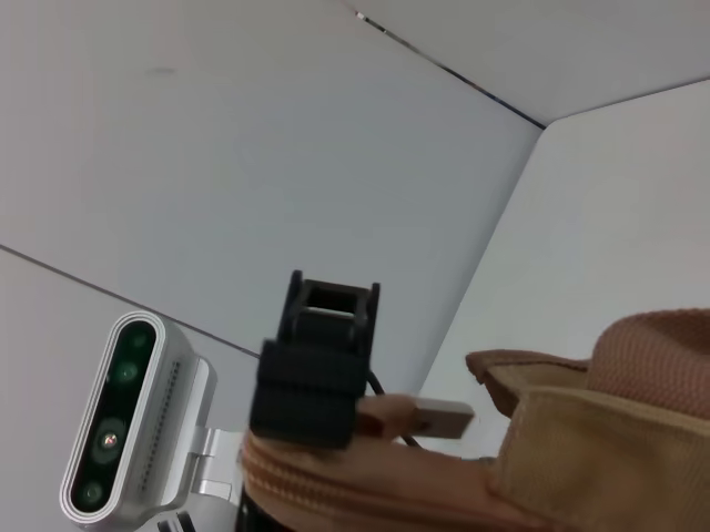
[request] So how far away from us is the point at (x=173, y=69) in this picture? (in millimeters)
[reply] 728 mm
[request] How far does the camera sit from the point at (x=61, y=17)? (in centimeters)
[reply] 69.7 cm
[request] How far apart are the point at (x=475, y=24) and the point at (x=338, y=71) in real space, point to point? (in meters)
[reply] 0.169 m
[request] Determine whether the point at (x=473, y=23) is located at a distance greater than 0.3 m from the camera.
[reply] yes
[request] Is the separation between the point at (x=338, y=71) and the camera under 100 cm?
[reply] yes
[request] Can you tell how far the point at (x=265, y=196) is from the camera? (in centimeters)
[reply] 76.4 cm
